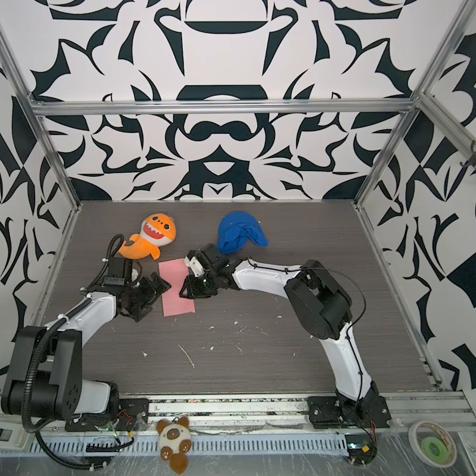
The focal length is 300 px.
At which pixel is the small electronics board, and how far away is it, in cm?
(362, 450), 71.3 cm
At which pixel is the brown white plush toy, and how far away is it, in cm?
(174, 437), 69.6 cm
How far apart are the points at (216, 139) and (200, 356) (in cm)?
71.9
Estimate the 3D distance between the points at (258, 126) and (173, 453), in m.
0.972
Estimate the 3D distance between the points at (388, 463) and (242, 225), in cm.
73.3
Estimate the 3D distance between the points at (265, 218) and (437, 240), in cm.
56.4
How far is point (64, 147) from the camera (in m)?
1.086
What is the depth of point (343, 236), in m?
1.147
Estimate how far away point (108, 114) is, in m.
0.987
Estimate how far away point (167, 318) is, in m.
0.925
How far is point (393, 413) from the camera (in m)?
0.775
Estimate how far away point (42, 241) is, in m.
1.033
